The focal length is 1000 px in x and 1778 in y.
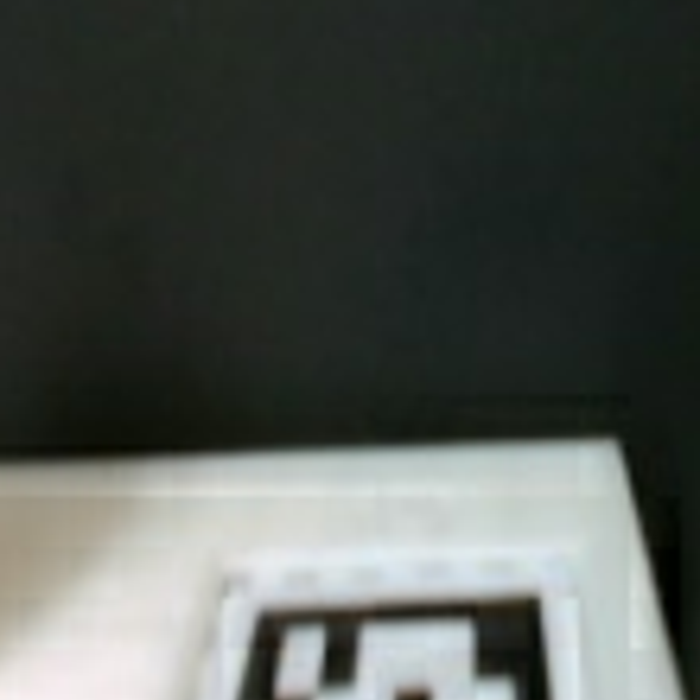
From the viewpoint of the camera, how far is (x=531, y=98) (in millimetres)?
83

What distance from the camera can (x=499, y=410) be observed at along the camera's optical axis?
8.8 centimetres

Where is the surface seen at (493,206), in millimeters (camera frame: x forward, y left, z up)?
(85, -12, 7)

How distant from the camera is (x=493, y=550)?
0.07m

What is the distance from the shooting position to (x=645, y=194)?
0.08 metres

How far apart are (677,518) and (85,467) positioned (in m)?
0.05

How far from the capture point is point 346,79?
0.09m

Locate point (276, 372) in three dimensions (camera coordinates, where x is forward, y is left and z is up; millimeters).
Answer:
(91, 6, -1)

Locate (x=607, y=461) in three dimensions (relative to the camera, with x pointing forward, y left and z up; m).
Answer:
(0.085, -0.022, -0.005)

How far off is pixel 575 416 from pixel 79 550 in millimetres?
41

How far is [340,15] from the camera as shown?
85 millimetres

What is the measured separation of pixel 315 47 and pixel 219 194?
0.01 meters

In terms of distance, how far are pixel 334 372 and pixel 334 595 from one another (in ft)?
0.06

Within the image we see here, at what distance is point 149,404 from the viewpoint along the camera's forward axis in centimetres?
9.3

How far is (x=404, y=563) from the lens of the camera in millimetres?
76

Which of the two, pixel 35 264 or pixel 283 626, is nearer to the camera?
pixel 283 626

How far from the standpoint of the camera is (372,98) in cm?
8.5

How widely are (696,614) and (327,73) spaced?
0.140 feet
